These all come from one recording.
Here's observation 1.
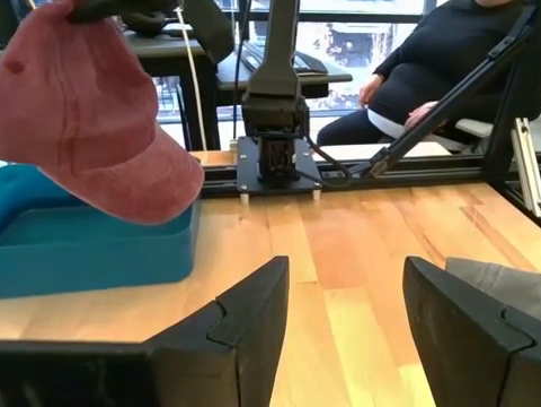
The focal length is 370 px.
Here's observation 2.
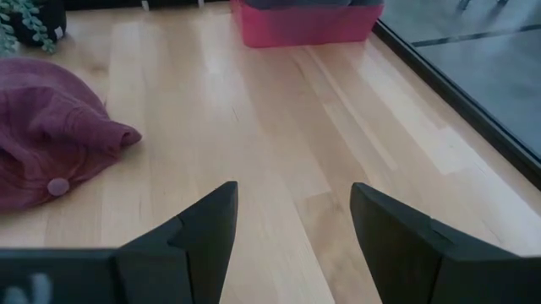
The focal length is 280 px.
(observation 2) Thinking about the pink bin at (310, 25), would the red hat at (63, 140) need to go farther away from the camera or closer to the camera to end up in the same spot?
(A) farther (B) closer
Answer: A
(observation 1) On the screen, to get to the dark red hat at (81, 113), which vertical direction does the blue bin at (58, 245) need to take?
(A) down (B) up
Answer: B
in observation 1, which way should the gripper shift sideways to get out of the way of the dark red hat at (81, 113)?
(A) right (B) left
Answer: A
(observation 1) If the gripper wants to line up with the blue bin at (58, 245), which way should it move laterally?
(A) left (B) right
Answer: A
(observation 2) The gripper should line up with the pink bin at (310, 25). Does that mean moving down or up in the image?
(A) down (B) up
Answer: B
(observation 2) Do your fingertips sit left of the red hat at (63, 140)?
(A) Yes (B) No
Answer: B
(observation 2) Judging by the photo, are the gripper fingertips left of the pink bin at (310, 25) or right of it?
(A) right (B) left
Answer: B
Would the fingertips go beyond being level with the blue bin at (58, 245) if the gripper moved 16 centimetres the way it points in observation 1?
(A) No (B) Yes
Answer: A
